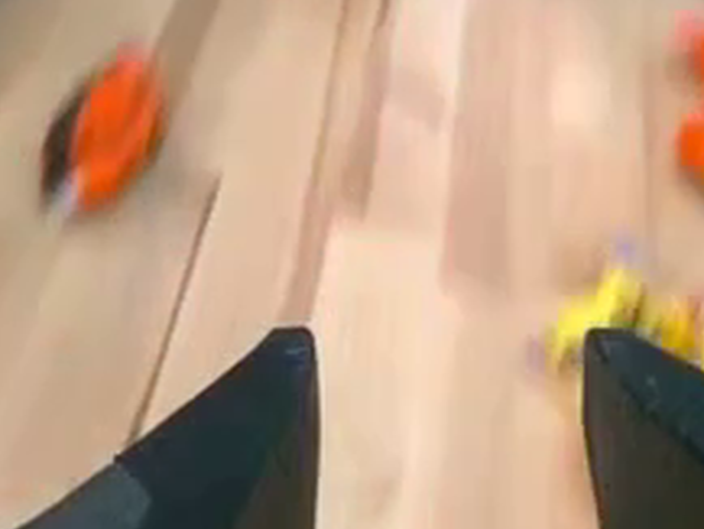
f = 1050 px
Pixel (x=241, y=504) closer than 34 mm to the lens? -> no
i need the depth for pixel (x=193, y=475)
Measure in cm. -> about 7.4 cm
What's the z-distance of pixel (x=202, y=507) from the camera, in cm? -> about 6.9 cm
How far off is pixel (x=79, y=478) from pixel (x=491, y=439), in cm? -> about 13.2 cm
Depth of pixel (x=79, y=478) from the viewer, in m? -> about 0.308 m
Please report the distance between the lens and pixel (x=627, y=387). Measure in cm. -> about 9.2 cm
